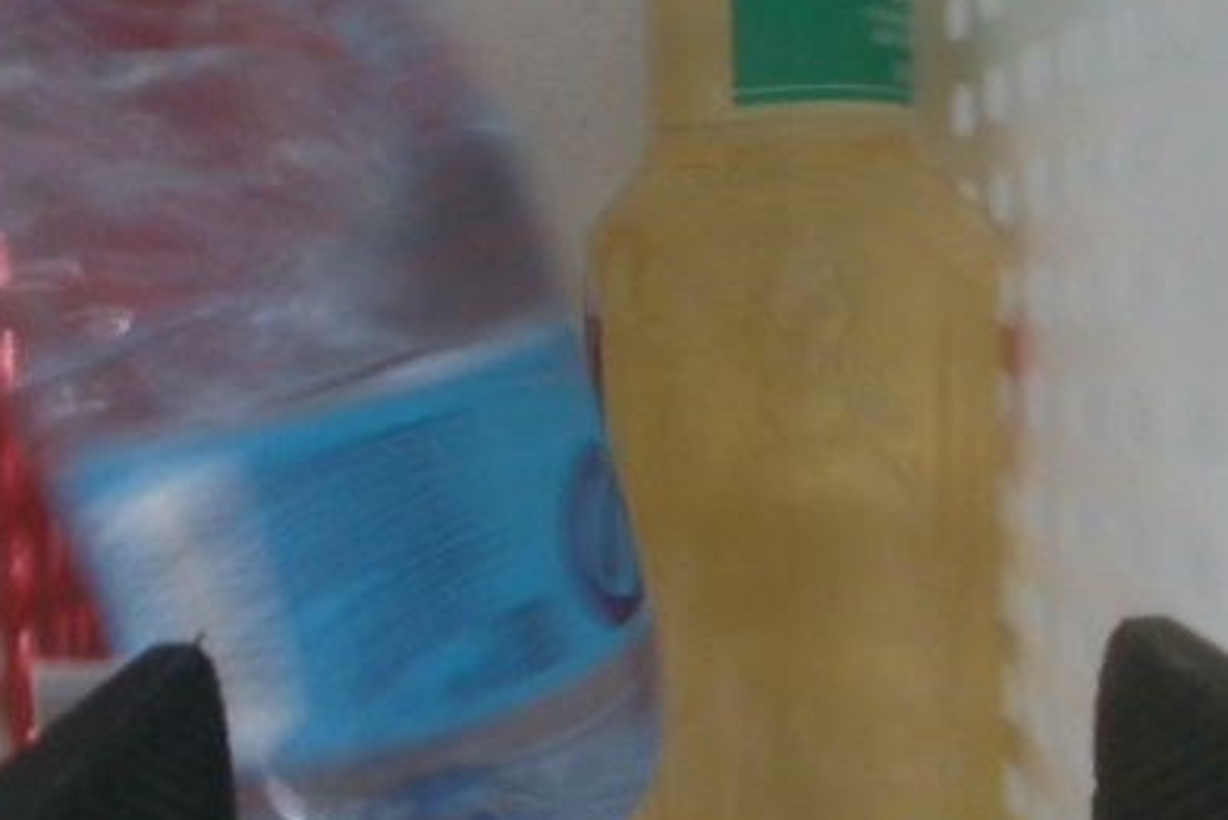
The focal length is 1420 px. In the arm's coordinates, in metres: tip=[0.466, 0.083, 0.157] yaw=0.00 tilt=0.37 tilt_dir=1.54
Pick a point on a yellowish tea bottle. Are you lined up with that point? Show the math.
Yellowish tea bottle: pixel (802, 438)
Where the gripper would land: (651, 592)
Offset right in the picture ≈ 0.023 m
Offset up in the picture ≈ 0.017 m
Picture right, in the arm's axes = (cos(yaw), sin(yaw)) = (cos(0.00), sin(0.00)) = (1.000, 0.000)
Picture up, in the arm's axes = (-sin(yaw), cos(yaw)) = (0.000, 1.000)
Move = offset right · picture right + offset up · picture up = 0.023 · (1.000, 0.000) + 0.017 · (0.000, 1.000) = (0.023, 0.017) m
Goal = tip + move = (0.466, 0.083) + (0.023, 0.017) = (0.489, 0.100) m
Distance to move = √(0.023² + 0.017²) = 0.029 m
Lined up (within 0.02 m)? 0.029 ≥ 0.02, so no
